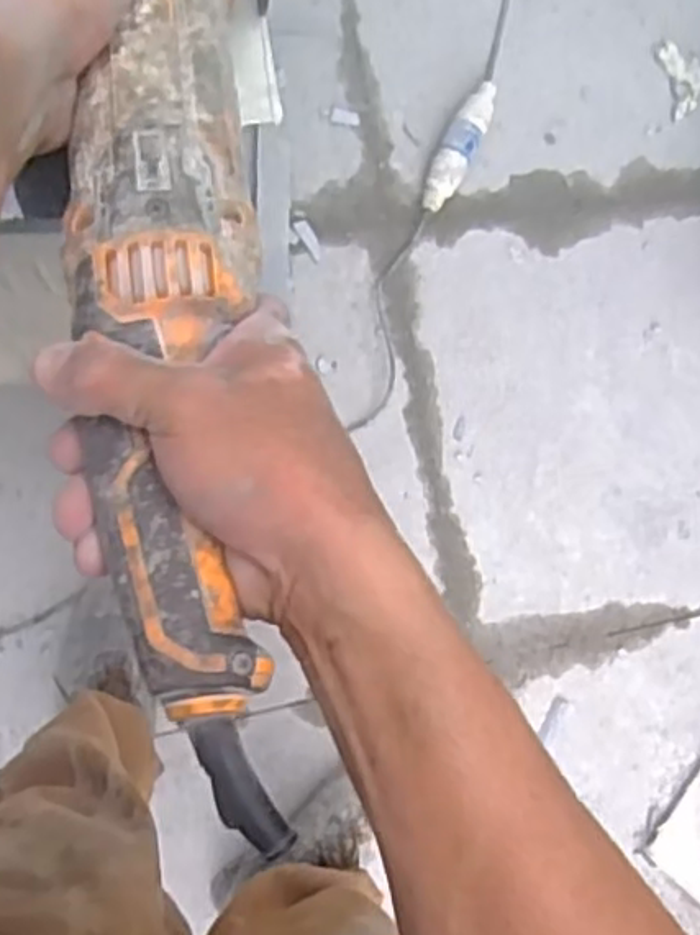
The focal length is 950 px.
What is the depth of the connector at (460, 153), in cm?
126.3
